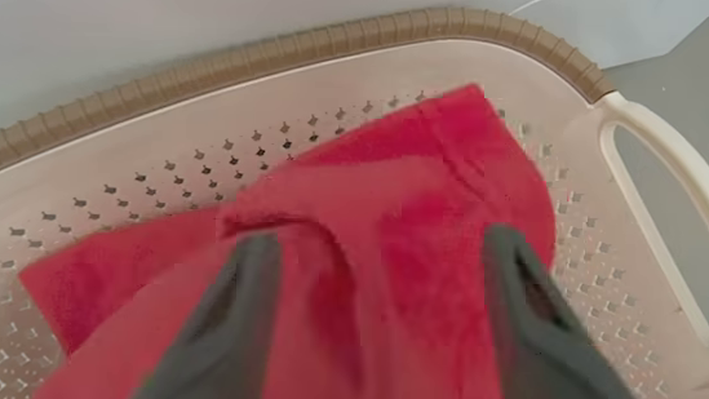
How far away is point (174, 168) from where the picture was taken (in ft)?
0.83

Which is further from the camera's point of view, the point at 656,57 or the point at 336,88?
the point at 656,57

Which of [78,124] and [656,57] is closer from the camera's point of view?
[78,124]

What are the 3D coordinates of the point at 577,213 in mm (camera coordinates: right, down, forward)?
(92, 6, 257)

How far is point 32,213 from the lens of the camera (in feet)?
0.77

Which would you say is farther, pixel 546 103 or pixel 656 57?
pixel 656 57

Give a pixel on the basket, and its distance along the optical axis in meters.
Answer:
(351,40), 0.232 meters

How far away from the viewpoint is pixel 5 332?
24.8 cm

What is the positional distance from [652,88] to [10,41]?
346 millimetres

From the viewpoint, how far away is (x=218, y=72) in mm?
227

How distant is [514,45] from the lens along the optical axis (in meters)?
0.24

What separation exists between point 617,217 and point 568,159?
30mm

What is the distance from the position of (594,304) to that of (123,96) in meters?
0.20

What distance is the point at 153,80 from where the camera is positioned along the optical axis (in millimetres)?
223

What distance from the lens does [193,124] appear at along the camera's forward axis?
0.24m

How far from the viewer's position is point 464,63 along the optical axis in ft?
0.82

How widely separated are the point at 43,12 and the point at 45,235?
0.10m

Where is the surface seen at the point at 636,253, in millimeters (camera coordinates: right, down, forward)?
(107, 21, 239)
